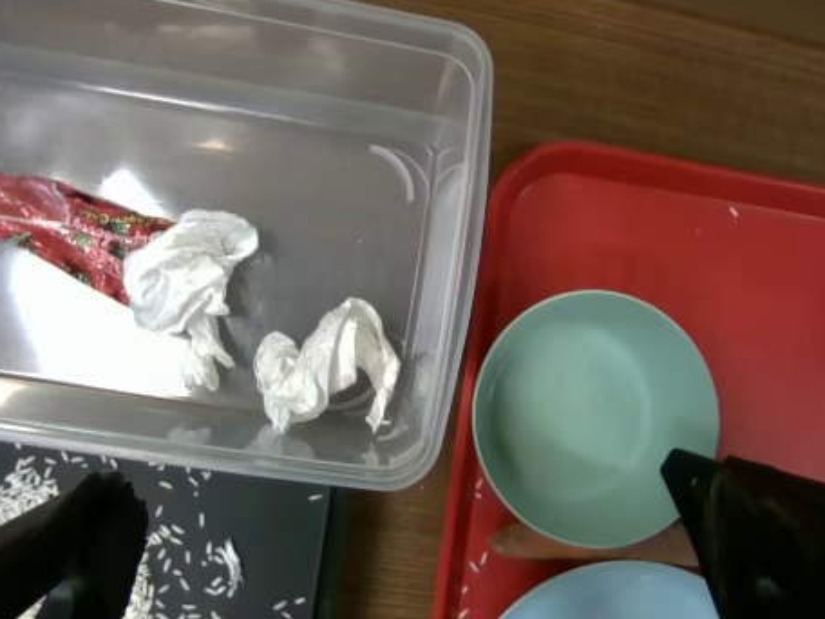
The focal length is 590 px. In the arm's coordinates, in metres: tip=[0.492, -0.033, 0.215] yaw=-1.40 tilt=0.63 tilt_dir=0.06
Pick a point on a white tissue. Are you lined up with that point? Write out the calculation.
White tissue: pixel (176, 276)
Where the gripper would land if lowered straight down: (388, 429)
Offset right in the picture ≈ -0.105 m
Offset up in the picture ≈ 0.072 m
Picture right, in the arm's axes = (cos(yaw), sin(yaw)) = (cos(-1.40), sin(-1.40)) = (0.170, -0.985)
Picture up, in the arm's axes = (-sin(yaw), cos(yaw)) = (0.985, 0.170)
Move = offset right · picture right + offset up · picture up = -0.105 · (0.170, -0.985) + 0.072 · (0.985, 0.170) = (0.053, 0.116) m
Target = tip + move = (0.492, -0.033) + (0.053, 0.116) = (0.545, 0.083) m
Length of the move = √(0.053² + 0.116²) = 0.128 m
Lined up (within 0.02 m)? 0.128 ≥ 0.02, so no
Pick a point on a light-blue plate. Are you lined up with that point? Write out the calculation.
Light-blue plate: pixel (610, 590)
Where the gripper would land if lowered straight down: (388, 429)
Offset right in the picture ≈ 0.118 m
Offset up in the picture ≈ -0.082 m
Picture right, in the arm's axes = (cos(yaw), sin(yaw)) = (cos(-1.40), sin(-1.40)) = (0.170, -0.985)
Picture up, in the arm's axes = (-sin(yaw), cos(yaw)) = (0.985, 0.170)
Move = offset right · picture right + offset up · picture up = 0.118 · (0.170, -0.985) + (-0.082) · (0.985, 0.170) = (-0.061, -0.130) m
Target = tip + move = (0.492, -0.033) + (-0.061, -0.130) = (0.431, -0.163) m
Length of the move = √((-0.061)² + (-0.130)²) = 0.144 m
Lined up (within 0.02 m)? 0.144 ≥ 0.02, so no
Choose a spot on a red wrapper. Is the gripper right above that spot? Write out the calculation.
Red wrapper: pixel (80, 230)
Where the gripper would land if lowered straight down: (388, 429)
Offset right in the picture ≈ -0.158 m
Offset up in the picture ≈ 0.096 m
Picture right, in the arm's axes = (cos(yaw), sin(yaw)) = (cos(-1.40), sin(-1.40)) = (0.170, -0.985)
Picture up, in the arm's axes = (-sin(yaw), cos(yaw)) = (0.985, 0.170)
Move = offset right · picture right + offset up · picture up = -0.158 · (0.170, -0.985) + 0.096 · (0.985, 0.170) = (0.068, 0.172) m
Target = tip + move = (0.492, -0.033) + (0.068, 0.172) = (0.560, 0.139) m
Length of the move = √(0.068² + 0.172²) = 0.185 m
Lined up (within 0.02 m)? 0.185 ≥ 0.02, so no
